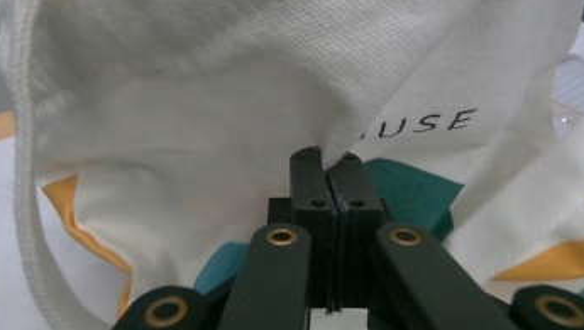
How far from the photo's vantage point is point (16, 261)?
258 mm

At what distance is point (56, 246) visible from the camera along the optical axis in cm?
26.7

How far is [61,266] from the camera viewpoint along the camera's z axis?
25.4 cm

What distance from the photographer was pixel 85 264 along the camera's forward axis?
0.255 metres

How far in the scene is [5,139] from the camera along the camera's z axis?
36.7cm

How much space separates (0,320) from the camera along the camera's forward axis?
0.745ft

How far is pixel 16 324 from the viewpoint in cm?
22.5

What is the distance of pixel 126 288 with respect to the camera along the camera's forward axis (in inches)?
8.76

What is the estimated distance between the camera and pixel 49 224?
0.924ft
